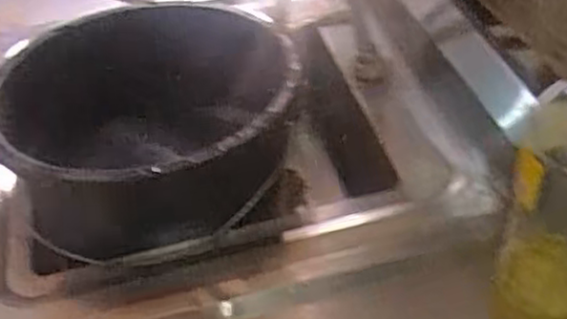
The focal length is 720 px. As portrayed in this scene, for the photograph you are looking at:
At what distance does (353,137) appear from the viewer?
4.006 ft

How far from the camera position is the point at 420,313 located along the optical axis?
2.197 feet

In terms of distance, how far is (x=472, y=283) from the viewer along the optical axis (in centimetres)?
66.7

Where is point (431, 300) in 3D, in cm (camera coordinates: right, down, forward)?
(13.9, 13.2, 67.2)

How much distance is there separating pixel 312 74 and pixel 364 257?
468 mm

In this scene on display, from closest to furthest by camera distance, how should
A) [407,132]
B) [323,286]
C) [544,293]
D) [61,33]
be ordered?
[544,293]
[323,286]
[61,33]
[407,132]

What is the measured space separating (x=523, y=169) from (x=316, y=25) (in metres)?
0.529

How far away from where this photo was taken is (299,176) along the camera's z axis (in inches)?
44.12

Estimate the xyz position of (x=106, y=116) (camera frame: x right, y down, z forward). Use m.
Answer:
(-0.240, -0.059, 0.990)

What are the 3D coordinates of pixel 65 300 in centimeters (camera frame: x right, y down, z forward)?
(-21.2, 13.7, 71.4)

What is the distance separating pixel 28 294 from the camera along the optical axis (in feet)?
2.437

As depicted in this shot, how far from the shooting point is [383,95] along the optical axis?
98.7 cm

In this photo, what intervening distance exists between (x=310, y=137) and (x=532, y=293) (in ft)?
1.807

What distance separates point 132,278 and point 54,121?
360 mm

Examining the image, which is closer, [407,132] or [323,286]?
[323,286]

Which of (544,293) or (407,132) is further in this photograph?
(407,132)

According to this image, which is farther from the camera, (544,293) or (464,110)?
(464,110)

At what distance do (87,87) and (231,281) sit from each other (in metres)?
0.395

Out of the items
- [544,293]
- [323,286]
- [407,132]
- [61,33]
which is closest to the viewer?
[544,293]

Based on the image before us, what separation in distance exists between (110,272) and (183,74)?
12.28 inches

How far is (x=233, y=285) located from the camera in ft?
2.274

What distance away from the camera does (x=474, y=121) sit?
0.928 m

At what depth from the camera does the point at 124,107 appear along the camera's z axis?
0.984 metres
